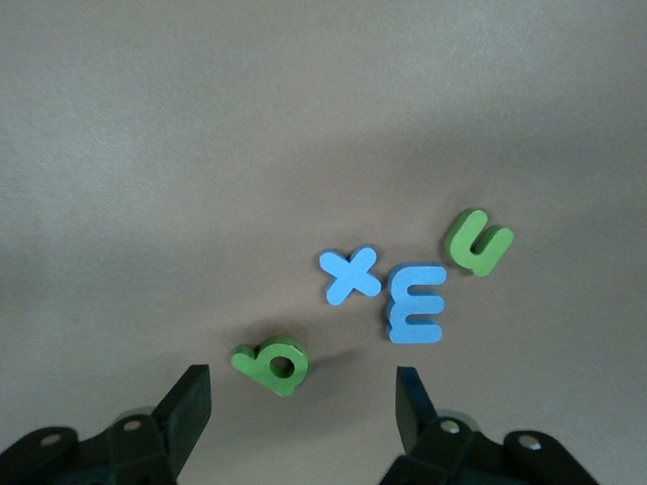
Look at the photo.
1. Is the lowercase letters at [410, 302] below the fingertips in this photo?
No.
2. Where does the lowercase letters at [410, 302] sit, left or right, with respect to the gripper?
Right.
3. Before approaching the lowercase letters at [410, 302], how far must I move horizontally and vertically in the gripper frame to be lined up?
4.7 centimetres right and 3.7 centimetres up.
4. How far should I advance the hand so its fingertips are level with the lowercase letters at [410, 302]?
1.2 centimetres.
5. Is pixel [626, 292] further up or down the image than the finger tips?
Up.
